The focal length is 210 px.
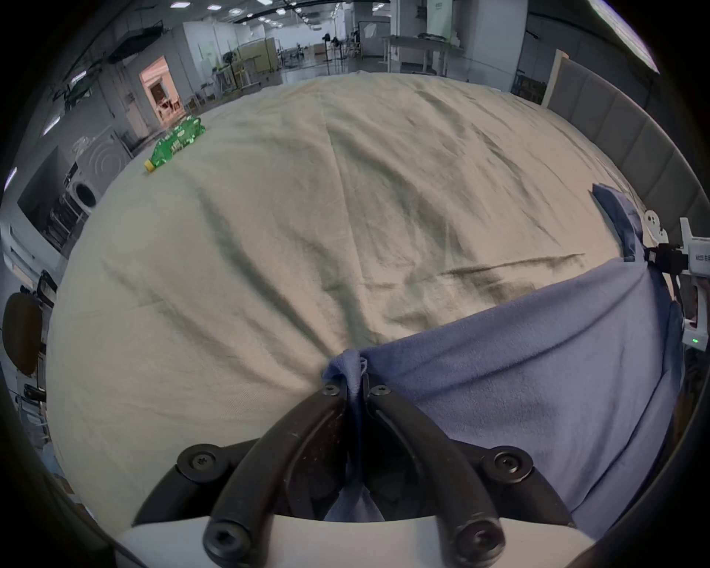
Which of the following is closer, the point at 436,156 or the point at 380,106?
the point at 436,156

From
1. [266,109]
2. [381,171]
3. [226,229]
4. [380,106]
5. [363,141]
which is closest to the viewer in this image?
[226,229]

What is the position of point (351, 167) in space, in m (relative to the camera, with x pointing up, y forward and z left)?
(0.100, 0.161, 0.003)

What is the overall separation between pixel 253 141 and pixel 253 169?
84 millimetres

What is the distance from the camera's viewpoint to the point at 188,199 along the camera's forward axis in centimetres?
16.4

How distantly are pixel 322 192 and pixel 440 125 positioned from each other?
201 millimetres

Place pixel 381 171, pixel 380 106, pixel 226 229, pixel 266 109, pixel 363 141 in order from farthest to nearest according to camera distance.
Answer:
pixel 266 109 > pixel 380 106 > pixel 363 141 > pixel 381 171 > pixel 226 229

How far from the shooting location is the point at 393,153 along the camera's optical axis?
6.66 inches

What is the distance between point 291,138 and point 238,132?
0.135 metres

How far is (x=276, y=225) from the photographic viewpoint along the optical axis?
0.133 m

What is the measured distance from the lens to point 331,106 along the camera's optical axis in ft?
0.811

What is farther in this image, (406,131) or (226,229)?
(406,131)

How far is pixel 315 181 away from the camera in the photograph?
0.154 meters

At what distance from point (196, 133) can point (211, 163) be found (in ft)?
0.860

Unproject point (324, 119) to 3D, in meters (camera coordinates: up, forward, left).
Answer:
(0.218, 0.220, 0.040)

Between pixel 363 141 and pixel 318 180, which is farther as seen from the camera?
pixel 363 141

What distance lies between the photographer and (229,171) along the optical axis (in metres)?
0.177

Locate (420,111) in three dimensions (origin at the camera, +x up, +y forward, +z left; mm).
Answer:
(257, 232, -95)

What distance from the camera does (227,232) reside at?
13.3 cm

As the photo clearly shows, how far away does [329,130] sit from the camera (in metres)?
0.199

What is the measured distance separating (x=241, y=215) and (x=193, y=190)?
10.8 centimetres

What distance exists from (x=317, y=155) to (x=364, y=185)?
66mm

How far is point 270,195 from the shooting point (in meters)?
0.150
